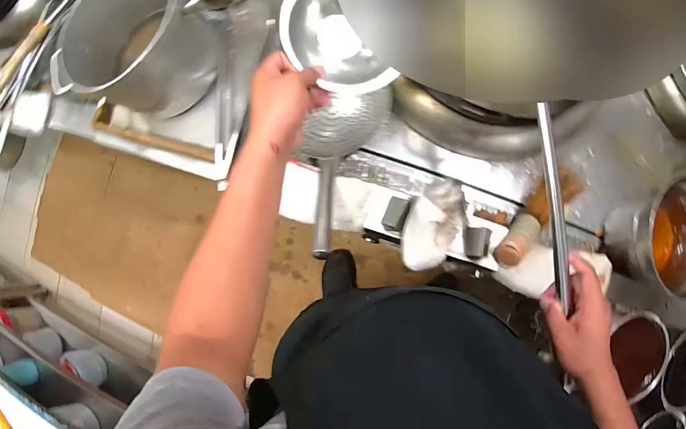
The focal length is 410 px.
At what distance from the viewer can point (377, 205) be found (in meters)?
0.747

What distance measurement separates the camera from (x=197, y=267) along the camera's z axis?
0.411m

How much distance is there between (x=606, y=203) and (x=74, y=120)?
4.130ft

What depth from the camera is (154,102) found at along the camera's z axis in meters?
0.794

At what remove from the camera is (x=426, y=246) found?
0.666 m

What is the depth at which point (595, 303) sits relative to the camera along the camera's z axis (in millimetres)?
419

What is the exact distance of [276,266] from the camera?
62.14 inches

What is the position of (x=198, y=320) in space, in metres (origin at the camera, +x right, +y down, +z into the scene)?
(-0.143, 0.104, 0.381)

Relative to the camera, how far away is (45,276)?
1.633 m

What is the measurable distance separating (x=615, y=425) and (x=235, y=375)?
44.5 cm

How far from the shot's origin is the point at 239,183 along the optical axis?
0.438m

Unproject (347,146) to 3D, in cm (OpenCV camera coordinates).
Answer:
(0.8, -13.5, 81.2)

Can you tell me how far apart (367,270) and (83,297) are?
128.6 centimetres

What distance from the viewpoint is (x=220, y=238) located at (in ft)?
1.379

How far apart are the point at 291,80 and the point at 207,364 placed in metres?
0.325

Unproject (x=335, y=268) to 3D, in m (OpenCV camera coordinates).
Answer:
(-0.026, 0.188, 1.431)

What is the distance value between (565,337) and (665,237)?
1.928 ft
